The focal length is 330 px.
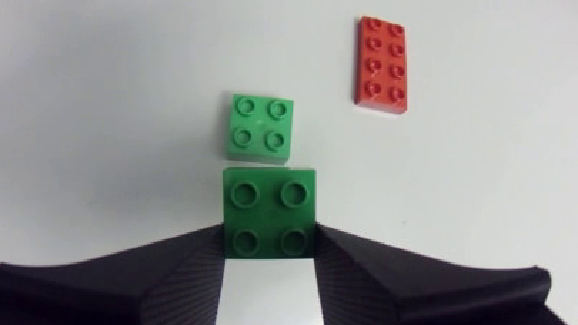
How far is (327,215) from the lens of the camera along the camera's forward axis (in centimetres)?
17.8

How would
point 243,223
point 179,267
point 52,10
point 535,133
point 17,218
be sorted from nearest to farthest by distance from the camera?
point 179,267
point 243,223
point 17,218
point 52,10
point 535,133

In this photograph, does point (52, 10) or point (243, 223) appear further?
point (52, 10)

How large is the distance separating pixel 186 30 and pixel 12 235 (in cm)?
17.5

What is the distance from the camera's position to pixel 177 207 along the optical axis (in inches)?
6.53

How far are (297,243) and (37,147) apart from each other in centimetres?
16.9

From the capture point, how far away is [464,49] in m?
0.22

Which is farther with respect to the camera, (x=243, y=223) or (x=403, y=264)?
(x=243, y=223)

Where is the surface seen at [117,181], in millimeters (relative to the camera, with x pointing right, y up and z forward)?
(-95, -12, 163)

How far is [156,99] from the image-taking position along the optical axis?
17.5 centimetres

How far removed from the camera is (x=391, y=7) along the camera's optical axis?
21.3cm

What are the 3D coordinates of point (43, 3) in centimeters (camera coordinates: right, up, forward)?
(-18.7, 12.0, 17.3)

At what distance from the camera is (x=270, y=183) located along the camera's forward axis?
0.347ft

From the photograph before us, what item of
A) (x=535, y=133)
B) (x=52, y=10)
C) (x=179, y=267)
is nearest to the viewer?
(x=179, y=267)

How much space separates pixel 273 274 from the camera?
0.549 feet

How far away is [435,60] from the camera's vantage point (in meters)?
0.21

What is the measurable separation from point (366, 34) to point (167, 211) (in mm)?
160

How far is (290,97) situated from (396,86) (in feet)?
0.22

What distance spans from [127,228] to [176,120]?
0.07m

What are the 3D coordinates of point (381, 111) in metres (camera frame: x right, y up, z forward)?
(0.058, 0.031, 0.194)

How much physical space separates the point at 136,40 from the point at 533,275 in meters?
0.22

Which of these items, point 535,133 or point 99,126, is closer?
point 99,126

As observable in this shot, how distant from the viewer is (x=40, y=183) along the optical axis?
154mm
